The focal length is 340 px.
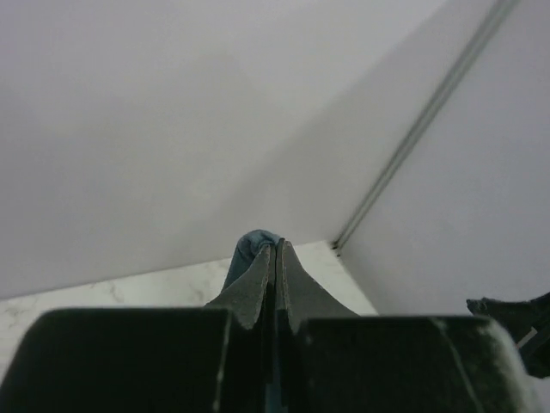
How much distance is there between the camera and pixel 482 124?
73.5 cm

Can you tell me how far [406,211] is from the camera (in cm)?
90.1

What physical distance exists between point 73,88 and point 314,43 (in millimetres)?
348

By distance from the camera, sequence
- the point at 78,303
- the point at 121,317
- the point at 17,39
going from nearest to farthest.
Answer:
the point at 121,317
the point at 17,39
the point at 78,303

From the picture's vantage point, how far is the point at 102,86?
1.403 feet

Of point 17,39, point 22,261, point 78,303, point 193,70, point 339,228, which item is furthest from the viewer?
point 339,228

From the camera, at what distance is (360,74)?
61.9cm

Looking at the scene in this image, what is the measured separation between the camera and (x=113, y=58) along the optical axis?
0.411 meters

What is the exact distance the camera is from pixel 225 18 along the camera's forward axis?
0.438m

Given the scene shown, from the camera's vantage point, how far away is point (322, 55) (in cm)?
55.1

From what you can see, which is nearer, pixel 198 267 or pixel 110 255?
pixel 110 255

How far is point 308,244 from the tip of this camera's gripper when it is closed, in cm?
85.7

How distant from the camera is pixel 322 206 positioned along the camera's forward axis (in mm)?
891

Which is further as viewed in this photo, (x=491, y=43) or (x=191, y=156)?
(x=491, y=43)

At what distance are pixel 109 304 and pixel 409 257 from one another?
0.731 meters

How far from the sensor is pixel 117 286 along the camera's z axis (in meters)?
0.690

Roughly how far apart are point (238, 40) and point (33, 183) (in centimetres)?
35.7

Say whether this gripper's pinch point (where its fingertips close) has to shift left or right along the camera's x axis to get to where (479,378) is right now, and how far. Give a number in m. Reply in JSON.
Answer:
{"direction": "right", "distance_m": 0.020}

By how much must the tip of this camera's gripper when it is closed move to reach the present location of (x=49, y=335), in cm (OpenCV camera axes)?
(-2.1, -0.6, -11.6)

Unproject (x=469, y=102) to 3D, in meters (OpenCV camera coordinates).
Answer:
(0.428, -0.237, 0.753)

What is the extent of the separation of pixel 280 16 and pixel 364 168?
470mm

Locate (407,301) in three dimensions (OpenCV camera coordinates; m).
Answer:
(0.350, 0.256, 0.918)

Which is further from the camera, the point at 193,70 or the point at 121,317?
the point at 193,70

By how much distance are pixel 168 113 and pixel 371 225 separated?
69.7 centimetres

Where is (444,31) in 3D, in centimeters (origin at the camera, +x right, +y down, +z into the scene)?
(31.6, -33.8, 63.8)

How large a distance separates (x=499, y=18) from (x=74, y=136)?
816mm

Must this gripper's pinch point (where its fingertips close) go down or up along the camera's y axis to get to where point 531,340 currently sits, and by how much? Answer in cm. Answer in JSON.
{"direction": "down", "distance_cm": 10.9}
